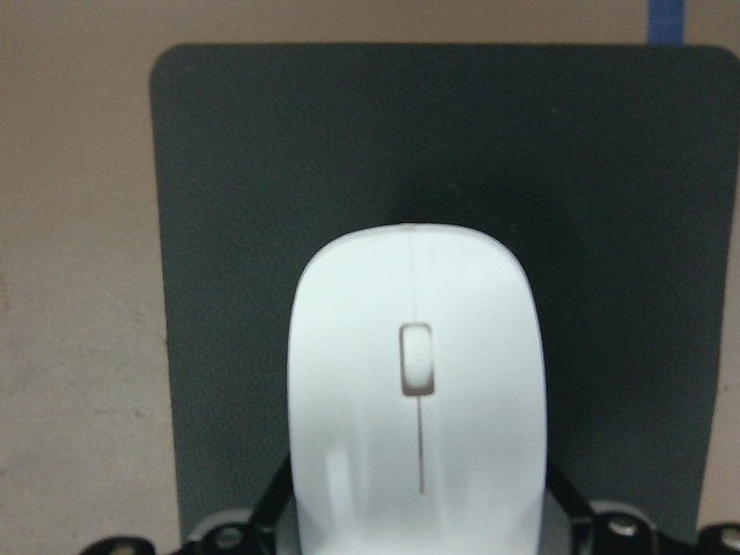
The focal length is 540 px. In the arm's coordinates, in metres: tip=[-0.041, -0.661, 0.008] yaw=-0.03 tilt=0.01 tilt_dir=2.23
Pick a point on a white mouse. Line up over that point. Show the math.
White mouse: at (416, 429)
Going straight down, the gripper lands at: (411, 471)
Gap right in the picture ~ -0.001 m
Gap up in the picture ~ 0.025 m
Picture right, in the arm's axes = (cos(yaw), sin(yaw)) = (cos(-0.03), sin(-0.03)) = (1.000, -0.030)
Picture up, in the arm's axes = (-sin(yaw), cos(yaw)) = (0.030, 1.000)
Move = gap right * picture right + gap up * picture up = -0.001 * (1.000, -0.030) + 0.025 * (0.030, 1.000) = (0.000, 0.025) m
Goal = tip + move = (-0.041, -0.661) + (0.000, 0.025) = (-0.041, -0.636) m
Length of the move = sqrt(0.000**2 + 0.025**2) = 0.025 m
Lined up to begin with (within 0.02 m)? 0.025 >= 0.02, so no
